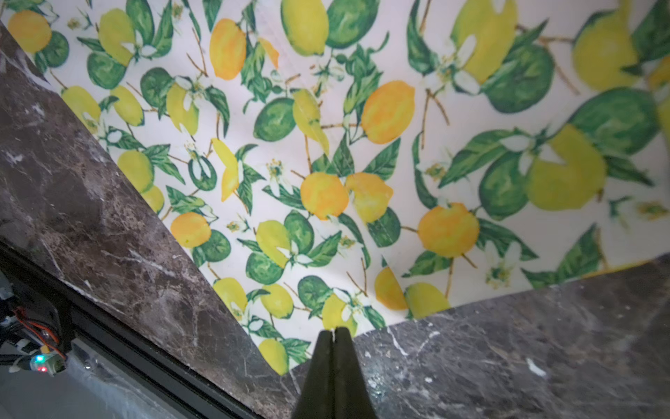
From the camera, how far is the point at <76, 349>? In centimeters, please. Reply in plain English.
25.5 cm, roughly.
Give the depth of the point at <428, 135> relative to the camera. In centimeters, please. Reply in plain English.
The depth is 9.6 cm.
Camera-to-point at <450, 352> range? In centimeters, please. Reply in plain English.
Somewhere near 12.0 cm.
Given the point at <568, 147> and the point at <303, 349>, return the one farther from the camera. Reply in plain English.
Farther: the point at <303, 349>
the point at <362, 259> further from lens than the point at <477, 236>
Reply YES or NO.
YES.
